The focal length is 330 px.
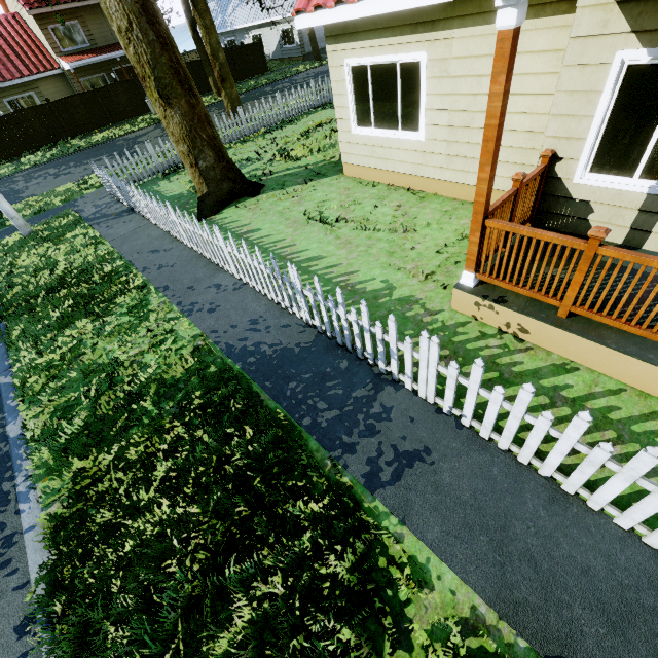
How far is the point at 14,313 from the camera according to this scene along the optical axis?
7.09m

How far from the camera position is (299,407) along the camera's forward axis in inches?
162

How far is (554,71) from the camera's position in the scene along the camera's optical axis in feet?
15.2

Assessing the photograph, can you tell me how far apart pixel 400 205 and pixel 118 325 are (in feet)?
20.1

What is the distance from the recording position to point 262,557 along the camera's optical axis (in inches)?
121

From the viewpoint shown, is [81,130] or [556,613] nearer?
[556,613]

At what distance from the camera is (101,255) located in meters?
8.21

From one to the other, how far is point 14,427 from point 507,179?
9.00 m

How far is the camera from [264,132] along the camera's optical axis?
13883 millimetres

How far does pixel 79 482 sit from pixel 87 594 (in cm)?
139

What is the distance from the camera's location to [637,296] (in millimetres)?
3139

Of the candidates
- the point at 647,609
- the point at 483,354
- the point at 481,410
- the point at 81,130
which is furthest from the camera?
the point at 81,130

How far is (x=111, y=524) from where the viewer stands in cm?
353

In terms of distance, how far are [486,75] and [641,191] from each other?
2.96m

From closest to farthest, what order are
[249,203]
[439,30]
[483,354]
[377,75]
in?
1. [483,354]
2. [439,30]
3. [377,75]
4. [249,203]

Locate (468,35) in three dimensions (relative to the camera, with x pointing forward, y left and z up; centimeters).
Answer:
(511, -216, 456)

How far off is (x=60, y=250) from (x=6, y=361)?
4.32 meters

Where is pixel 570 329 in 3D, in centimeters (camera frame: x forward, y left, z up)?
(365, -267, -1)

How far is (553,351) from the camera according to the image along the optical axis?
12.9ft

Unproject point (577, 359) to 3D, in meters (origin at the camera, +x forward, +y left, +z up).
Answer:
(3.77, -2.84, -0.35)

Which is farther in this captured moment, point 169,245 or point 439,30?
point 169,245

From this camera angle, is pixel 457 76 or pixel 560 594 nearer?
pixel 560 594

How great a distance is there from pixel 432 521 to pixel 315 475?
4.00 ft
